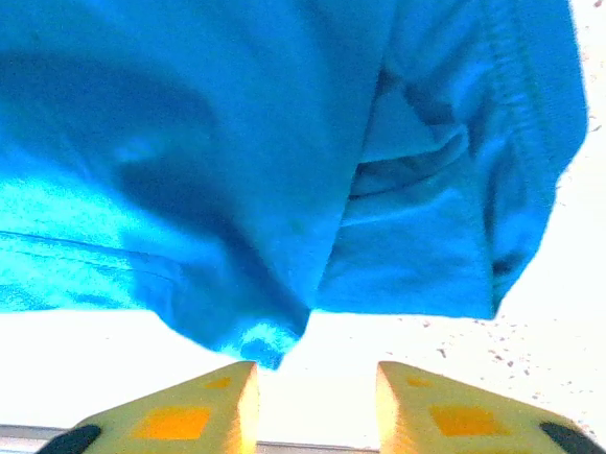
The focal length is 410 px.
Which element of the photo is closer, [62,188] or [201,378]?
[201,378]

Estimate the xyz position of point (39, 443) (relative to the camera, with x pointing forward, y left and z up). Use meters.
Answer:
(0.243, 0.157, -0.129)

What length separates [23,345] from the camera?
0.697 feet

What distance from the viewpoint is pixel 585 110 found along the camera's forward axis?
119 millimetres

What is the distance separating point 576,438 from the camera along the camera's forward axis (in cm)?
5.8

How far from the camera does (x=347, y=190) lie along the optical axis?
137mm

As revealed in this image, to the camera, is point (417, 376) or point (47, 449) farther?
point (417, 376)

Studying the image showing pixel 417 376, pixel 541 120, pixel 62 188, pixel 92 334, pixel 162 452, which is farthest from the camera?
pixel 92 334

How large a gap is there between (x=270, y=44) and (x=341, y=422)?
0.541 ft

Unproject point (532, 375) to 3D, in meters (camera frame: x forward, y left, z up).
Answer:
(0.162, -0.093, -0.060)

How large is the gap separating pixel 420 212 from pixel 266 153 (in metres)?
0.054

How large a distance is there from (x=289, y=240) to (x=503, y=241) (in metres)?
0.073

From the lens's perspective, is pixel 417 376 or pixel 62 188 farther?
pixel 62 188

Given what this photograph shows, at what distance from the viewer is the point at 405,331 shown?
6.51 inches

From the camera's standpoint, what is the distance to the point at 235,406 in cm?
7.1

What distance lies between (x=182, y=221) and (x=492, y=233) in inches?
4.21

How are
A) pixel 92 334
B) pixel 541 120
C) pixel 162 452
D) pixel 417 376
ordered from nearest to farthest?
1. pixel 162 452
2. pixel 417 376
3. pixel 541 120
4. pixel 92 334

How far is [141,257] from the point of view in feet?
0.502

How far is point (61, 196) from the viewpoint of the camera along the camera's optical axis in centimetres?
14.2

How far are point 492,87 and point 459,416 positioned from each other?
0.095 meters

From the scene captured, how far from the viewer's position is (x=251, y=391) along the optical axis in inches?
3.33

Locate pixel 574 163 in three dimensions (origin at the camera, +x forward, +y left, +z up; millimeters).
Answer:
(129, -87, 21)

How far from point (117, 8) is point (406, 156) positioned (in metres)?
0.105
